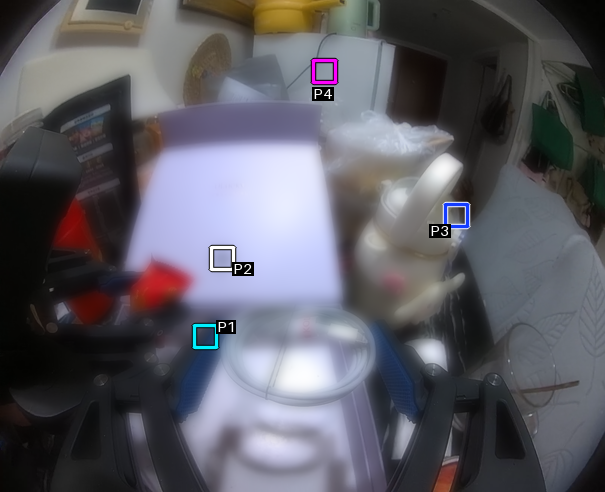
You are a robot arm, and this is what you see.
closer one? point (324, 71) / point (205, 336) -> Point (205, 336)
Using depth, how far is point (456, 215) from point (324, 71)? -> 29.1 in
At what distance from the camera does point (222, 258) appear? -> 8.3 in
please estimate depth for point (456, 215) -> 6.6 in
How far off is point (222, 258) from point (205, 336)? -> 5.0 in
